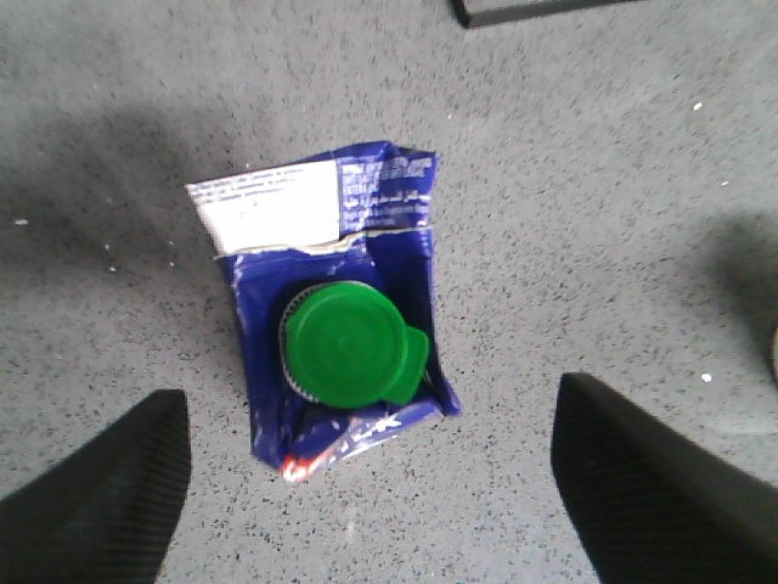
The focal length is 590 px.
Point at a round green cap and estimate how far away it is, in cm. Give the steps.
Position in the image: (350, 343)
Edge pixels: (280, 345), (429, 345)
Size in pixels = 429 - 280 = 149 px
True size ~ 4.0 cm
Distance = focal length * true size / size in pixels = 590 * 4.0 / 149 = 15.8 cm
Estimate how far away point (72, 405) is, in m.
0.329
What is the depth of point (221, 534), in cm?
31.8
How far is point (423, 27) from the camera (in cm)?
41.1
